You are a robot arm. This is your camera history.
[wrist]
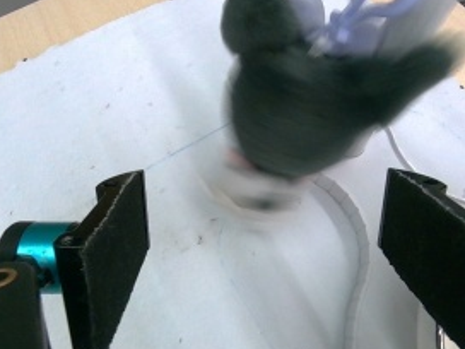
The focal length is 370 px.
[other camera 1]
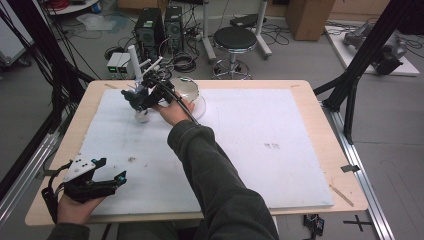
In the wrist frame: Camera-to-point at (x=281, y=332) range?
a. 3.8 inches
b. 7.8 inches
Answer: b
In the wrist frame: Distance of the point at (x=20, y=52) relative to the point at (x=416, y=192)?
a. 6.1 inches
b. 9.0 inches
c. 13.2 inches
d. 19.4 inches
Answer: c
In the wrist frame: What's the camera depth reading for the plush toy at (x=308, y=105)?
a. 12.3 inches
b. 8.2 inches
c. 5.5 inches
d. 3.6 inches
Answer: c
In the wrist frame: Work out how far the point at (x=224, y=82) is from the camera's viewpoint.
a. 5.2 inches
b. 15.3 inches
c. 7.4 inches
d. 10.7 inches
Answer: d
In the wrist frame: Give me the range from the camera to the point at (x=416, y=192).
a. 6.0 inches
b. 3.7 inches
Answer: b
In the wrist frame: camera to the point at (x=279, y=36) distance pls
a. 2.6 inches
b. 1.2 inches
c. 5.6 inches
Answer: c
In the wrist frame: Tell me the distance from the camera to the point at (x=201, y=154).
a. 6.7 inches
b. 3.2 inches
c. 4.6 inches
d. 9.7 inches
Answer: d
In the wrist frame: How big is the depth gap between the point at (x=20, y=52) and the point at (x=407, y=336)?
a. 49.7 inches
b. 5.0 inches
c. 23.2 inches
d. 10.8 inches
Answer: b
